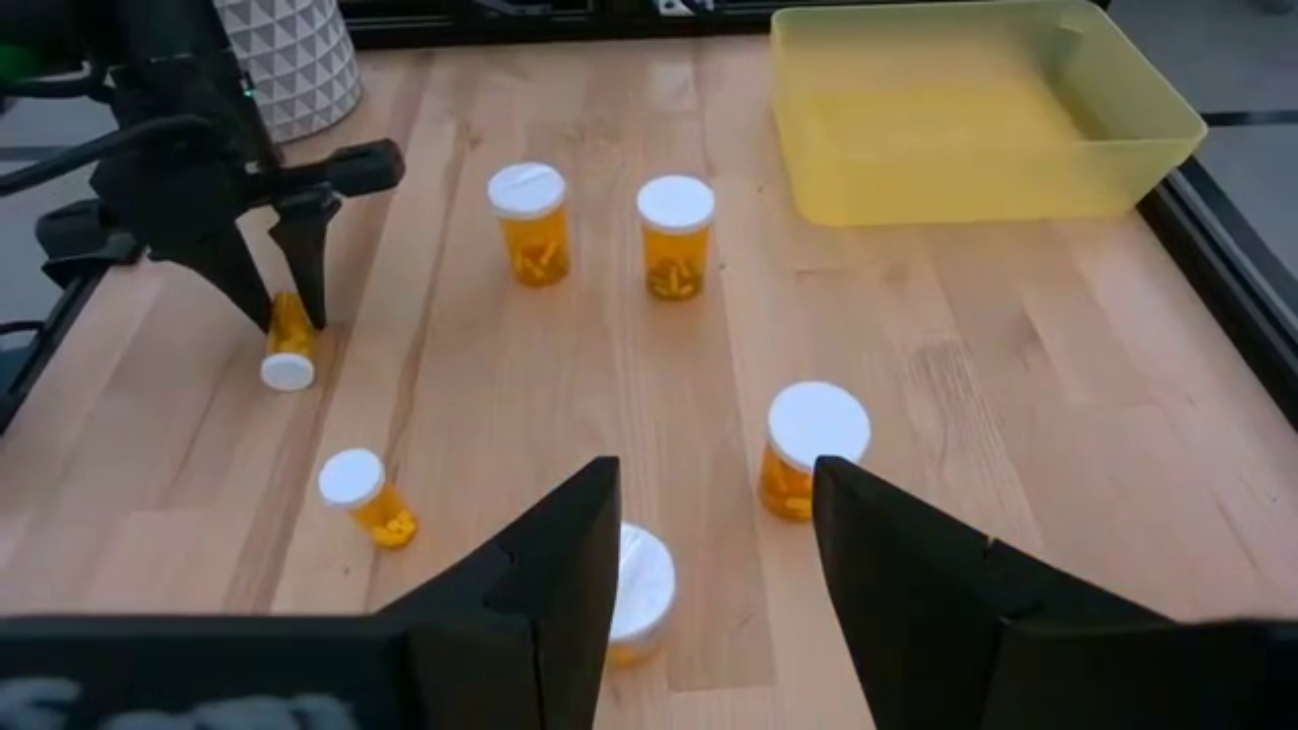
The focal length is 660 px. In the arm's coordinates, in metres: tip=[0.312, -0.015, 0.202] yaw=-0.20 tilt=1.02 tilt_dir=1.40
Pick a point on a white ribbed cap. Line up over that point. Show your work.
White ribbed cap: pixel (524, 189)
Spot straight below the gripper: (696, 722)
Offset right in the image ≈ -0.092 m
Offset up in the image ≈ 0.267 m
Image right, in the arm's axes = (cos(yaw), sin(yaw)) = (cos(-0.20), sin(-0.20)) = (0.980, -0.199)
Image up, in the arm's axes = (-sin(yaw), cos(yaw)) = (0.199, 0.980)
Move = offset right * image right + offset up * image up = -0.092 * (0.980, -0.199) + 0.267 * (0.199, 0.980) = (-0.037, 0.280) m
Target = tip + move = (0.312, -0.015) + (-0.037, 0.280) = (0.275, 0.265) m
Length of the move = sqrt((-0.037)^2 + 0.280^2) = 0.282 m
Already lined up (within 0.02 m)? 0.282 >= 0.02, so no
